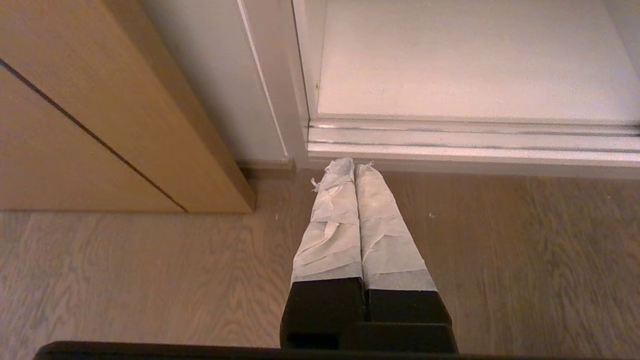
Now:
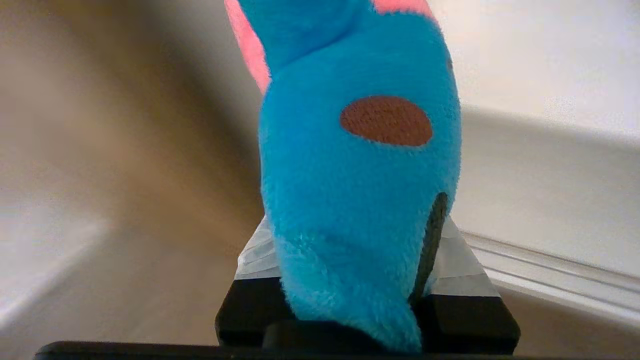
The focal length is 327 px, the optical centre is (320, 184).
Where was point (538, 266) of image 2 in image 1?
[468, 133]
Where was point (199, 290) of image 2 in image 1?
[111, 261]
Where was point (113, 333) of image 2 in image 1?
out of view
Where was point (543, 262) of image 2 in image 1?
[472, 128]
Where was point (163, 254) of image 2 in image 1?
[55, 235]
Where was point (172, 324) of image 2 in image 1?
[81, 308]
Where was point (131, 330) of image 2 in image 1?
[24, 334]
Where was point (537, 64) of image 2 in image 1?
out of view
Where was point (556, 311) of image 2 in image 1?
[494, 176]
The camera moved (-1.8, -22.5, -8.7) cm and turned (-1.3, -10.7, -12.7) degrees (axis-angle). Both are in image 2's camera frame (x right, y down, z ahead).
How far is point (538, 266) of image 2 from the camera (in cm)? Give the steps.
In image 1: (468, 133)
Lens distortion: small
Corrected for the turn = (468, 133) rotated by (1.3, 10.7, 12.7) degrees = (559, 164)
Disparity in y = 164 - 266 = -102 px
Pixels from centre = 164 - 184 = -20 px
Depth = (focal length * move down - pixels from centre * move ahead) / disparity = (327 * (-22.5) - (-20) * (-8.7)) / (-102) = (-7357.5 - 174) / (-102) = -7531.5 / (-102) = 73.8 cm
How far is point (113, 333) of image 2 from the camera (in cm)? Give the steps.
In image 1: out of view, so can't triangulate
Estimated depth: about 85.7 cm
